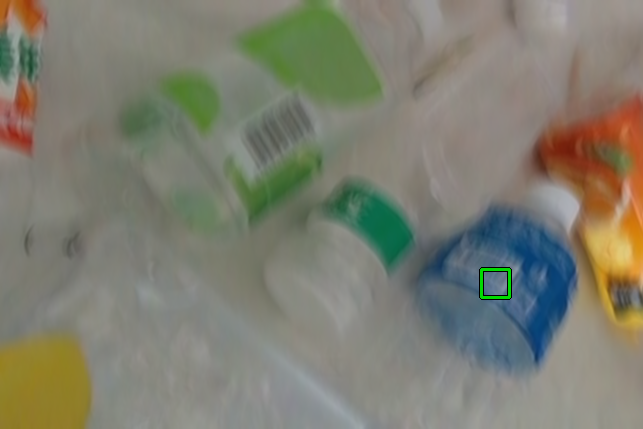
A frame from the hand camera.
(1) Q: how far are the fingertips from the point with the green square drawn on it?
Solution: The fingertips are 6.8 inches from the point with the green square drawn on it.
